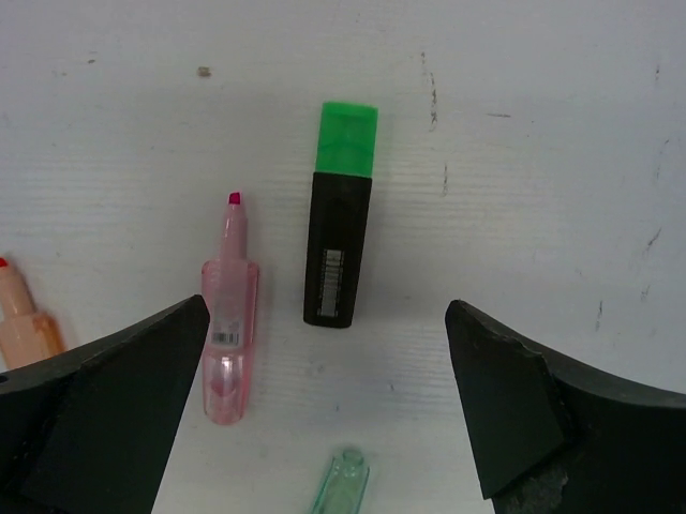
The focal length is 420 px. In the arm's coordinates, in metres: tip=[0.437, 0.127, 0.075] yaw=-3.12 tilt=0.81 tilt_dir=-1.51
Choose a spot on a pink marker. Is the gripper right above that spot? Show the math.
Pink marker: at (229, 277)
Going straight down, the gripper lands at: (334, 290)
Gap right in the image ≈ -0.050 m
Gap up in the image ≈ 0.006 m
Image right, in the arm's axes = (cos(yaw), sin(yaw)) = (cos(-3.12), sin(-3.12)) = (-1.000, -0.022)
Image up, in the arm's axes = (-sin(yaw), cos(yaw)) = (0.022, -1.000)
Move = gap right * image right + gap up * image up = -0.050 * (-1.000, -0.022) + 0.006 * (0.022, -1.000) = (0.050, -0.005) m
Target = tip + move = (0.437, 0.127) + (0.050, -0.005) = (0.487, 0.122) m
Distance to move = sqrt(0.050^2 + (-0.005)^2) = 0.050 m
Lined up (within 0.02 m)? 0.050 >= 0.02, so no
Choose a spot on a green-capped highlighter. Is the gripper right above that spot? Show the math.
Green-capped highlighter: at (341, 184)
Going straight down, the gripper lands at: (334, 290)
Gap right in the image ≈ 0.003 m
Gap up in the image ≈ 0.049 m
Image right, in the arm's axes = (cos(yaw), sin(yaw)) = (cos(-3.12), sin(-3.12)) = (-1.000, -0.022)
Image up, in the arm's axes = (-sin(yaw), cos(yaw)) = (0.022, -1.000)
Move = gap right * image right + gap up * image up = 0.003 * (-1.000, -0.022) + 0.049 * (0.022, -1.000) = (-0.002, -0.049) m
Target = tip + move = (0.437, 0.127) + (-0.002, -0.049) = (0.435, 0.078) m
Distance to move = sqrt((-0.002)^2 + (-0.049)^2) = 0.049 m
Lined up (within 0.02 m)? 0.049 >= 0.02, so no
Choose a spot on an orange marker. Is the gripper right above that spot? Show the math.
Orange marker: at (29, 334)
Going straight down, the gripper lands at: (334, 290)
Gap right in the image ≈ -0.152 m
Gap up in the image ≈ -0.024 m
Image right, in the arm's axes = (cos(yaw), sin(yaw)) = (cos(-3.12), sin(-3.12)) = (-1.000, -0.022)
Image up, in the arm's axes = (-sin(yaw), cos(yaw)) = (0.022, -1.000)
Move = gap right * image right + gap up * image up = -0.152 * (-1.000, -0.022) + (-0.024) * (0.022, -1.000) = (0.151, 0.027) m
Target = tip + move = (0.437, 0.127) + (0.151, 0.027) = (0.588, 0.154) m
Distance to move = sqrt(0.151^2 + 0.027^2) = 0.153 m
Lined up (within 0.02 m)? 0.153 >= 0.02, so no
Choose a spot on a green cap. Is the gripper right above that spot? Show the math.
Green cap: at (348, 123)
Going straight down, the gripper lands at: (334, 290)
Gap right in the image ≈ 0.007 m
Gap up in the image ≈ 0.077 m
Image right, in the arm's axes = (cos(yaw), sin(yaw)) = (cos(-3.12), sin(-3.12)) = (-1.000, -0.022)
Image up, in the arm's axes = (-sin(yaw), cos(yaw)) = (0.022, -1.000)
Move = gap right * image right + gap up * image up = 0.007 * (-1.000, -0.022) + 0.077 * (0.022, -1.000) = (-0.005, -0.077) m
Target = tip + move = (0.437, 0.127) + (-0.005, -0.077) = (0.432, 0.050) m
Distance to move = sqrt((-0.005)^2 + (-0.077)^2) = 0.077 m
Lined up (within 0.02 m)? 0.077 >= 0.02, so no
